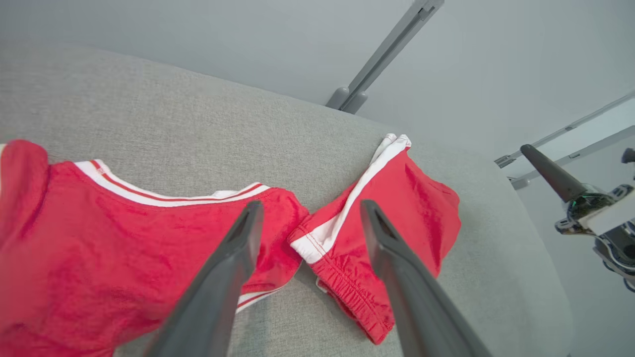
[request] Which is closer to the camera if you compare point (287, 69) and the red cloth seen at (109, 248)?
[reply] Looking at point (287, 69) and the red cloth seen at (109, 248), the camera sits closer to the red cloth seen at (109, 248).
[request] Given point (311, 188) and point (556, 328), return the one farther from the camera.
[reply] Seen from the camera, of point (311, 188) and point (556, 328) the further one is point (556, 328).
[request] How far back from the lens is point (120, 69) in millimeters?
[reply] Point (120, 69) sits 255 millimetres from the camera.
